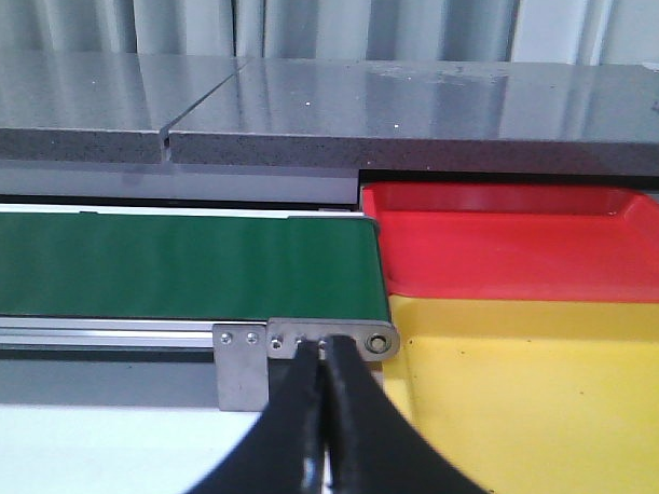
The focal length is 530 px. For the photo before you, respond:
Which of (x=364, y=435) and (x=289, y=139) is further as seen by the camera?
(x=289, y=139)

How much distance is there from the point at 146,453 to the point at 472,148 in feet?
1.466

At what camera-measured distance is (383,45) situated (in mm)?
1219

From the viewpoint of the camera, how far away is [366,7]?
115.8 centimetres

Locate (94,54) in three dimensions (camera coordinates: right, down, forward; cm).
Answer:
(-49.5, -40.6, 111.1)

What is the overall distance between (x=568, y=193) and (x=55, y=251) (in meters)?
0.535

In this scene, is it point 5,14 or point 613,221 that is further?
point 5,14

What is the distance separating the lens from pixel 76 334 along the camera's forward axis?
327 mm

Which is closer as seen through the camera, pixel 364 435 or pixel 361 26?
pixel 364 435

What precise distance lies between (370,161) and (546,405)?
1.090 feet

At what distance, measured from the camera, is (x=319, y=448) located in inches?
3.07

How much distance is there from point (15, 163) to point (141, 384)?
0.406 metres

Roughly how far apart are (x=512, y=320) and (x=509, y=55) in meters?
0.936

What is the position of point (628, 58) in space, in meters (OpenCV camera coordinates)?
(0.629, -0.397, 1.130)

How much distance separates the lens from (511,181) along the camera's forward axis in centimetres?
62.6

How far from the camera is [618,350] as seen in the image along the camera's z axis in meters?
0.412

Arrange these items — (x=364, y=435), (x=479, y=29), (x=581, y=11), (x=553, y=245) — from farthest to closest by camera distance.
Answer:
1. (x=479, y=29)
2. (x=581, y=11)
3. (x=553, y=245)
4. (x=364, y=435)

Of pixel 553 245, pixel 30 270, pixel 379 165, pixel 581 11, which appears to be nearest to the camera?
pixel 30 270

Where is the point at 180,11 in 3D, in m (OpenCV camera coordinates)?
(-0.331, -0.524, 1.174)

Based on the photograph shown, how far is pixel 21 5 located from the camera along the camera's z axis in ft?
3.979

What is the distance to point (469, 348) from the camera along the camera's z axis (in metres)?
0.408

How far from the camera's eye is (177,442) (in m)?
0.330

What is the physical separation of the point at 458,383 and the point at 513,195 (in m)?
0.320
